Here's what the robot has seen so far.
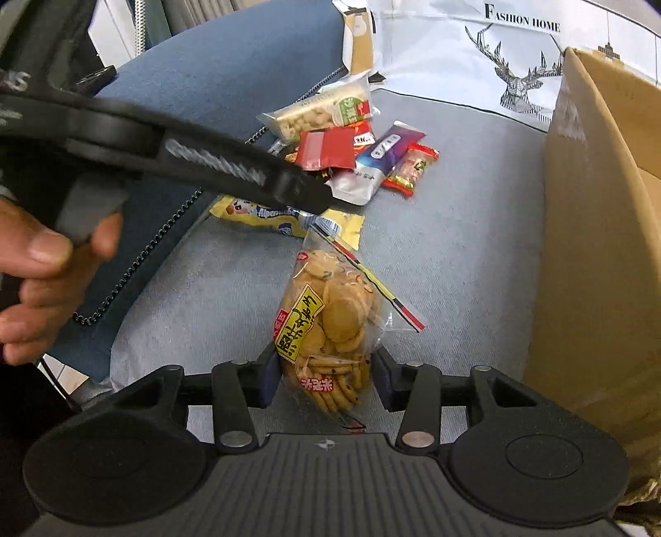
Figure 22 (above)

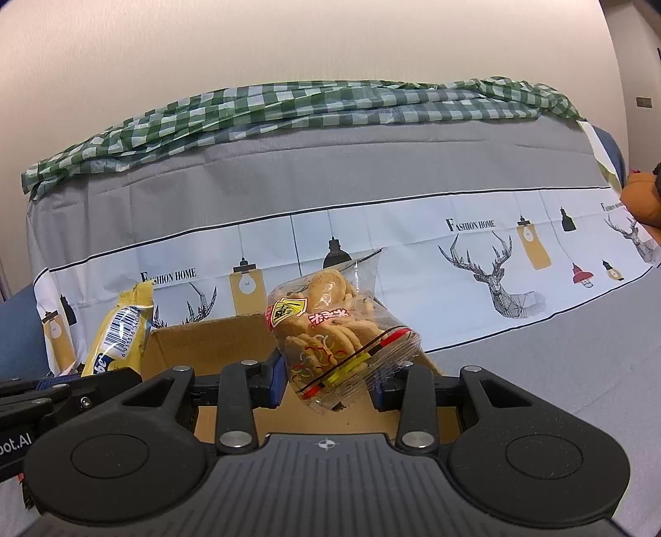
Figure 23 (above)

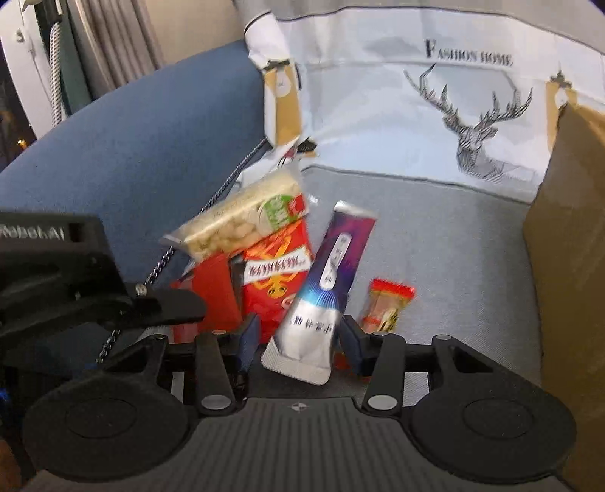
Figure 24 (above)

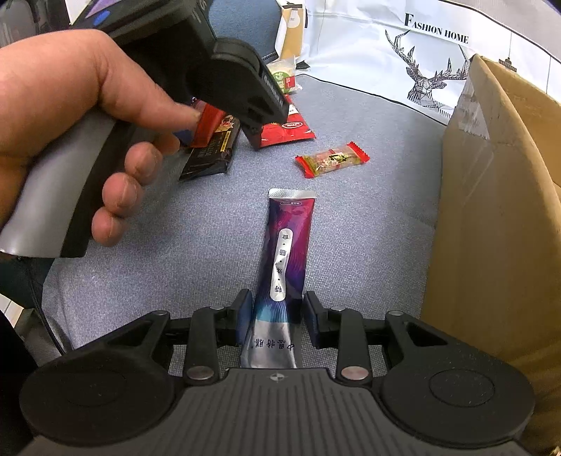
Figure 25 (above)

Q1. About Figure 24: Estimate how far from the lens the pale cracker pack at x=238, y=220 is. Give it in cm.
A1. Approx. 23.1 cm.

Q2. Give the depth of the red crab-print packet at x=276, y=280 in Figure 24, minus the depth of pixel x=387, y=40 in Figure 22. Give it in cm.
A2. -20.1 cm.

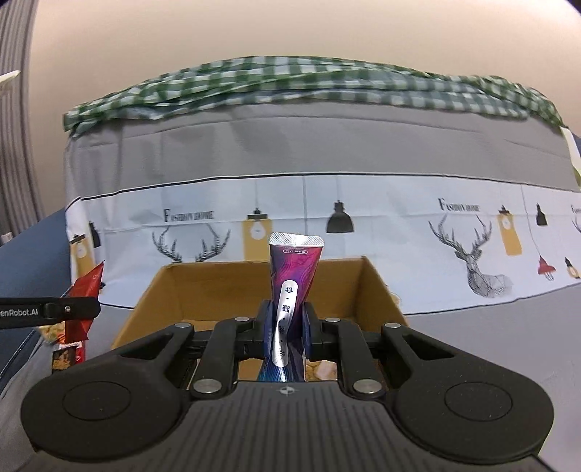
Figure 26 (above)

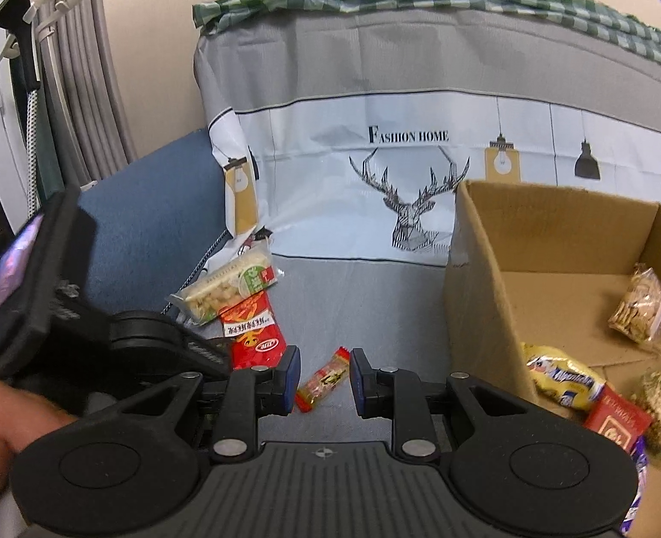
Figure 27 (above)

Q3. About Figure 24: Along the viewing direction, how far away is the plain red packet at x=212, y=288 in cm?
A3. Approx. 20.0 cm.

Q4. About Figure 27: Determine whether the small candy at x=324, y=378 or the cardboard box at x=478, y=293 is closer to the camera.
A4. The cardboard box.

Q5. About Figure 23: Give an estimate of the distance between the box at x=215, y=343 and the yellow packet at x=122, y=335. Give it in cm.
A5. Approx. 22.2 cm.

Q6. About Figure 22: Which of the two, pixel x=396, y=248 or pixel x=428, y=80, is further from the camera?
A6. Pixel x=428, y=80.

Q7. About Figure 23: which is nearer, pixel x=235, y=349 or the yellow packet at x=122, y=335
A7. The yellow packet at x=122, y=335.

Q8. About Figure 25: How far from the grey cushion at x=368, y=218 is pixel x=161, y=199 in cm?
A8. Approx. 20.7 cm.

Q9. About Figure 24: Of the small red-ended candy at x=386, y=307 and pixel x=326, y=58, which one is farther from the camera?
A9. Pixel x=326, y=58.

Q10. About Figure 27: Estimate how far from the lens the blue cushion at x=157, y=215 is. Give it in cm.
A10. Approx. 31.9 cm.

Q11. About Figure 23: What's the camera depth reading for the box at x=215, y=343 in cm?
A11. Approx. 34.9 cm.

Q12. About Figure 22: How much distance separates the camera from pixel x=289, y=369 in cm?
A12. Approx. 11.6 cm.

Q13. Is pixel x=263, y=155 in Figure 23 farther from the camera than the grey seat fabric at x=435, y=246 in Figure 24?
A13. Yes.

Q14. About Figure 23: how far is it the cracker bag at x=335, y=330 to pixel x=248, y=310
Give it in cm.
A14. Approx. 45.4 cm.

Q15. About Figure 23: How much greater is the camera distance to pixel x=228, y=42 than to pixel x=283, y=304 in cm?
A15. Approx. 46.2 cm.

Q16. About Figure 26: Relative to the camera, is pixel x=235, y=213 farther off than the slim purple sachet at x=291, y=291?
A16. Yes.

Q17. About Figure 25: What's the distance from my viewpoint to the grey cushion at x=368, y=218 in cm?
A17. Approx. 22.5 cm.

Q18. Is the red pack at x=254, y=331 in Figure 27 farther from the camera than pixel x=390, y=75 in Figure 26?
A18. No.

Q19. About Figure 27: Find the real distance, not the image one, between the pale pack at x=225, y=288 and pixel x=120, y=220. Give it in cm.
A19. Approx. 13.9 cm.

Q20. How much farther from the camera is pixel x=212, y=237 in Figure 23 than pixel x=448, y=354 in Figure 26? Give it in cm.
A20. 47.4 cm.

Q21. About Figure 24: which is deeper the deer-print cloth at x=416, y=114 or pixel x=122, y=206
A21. The deer-print cloth at x=416, y=114.

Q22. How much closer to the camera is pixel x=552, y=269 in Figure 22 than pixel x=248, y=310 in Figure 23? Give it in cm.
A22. 37.7 cm.

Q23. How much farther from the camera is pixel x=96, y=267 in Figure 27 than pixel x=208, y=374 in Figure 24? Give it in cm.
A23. 16.2 cm.

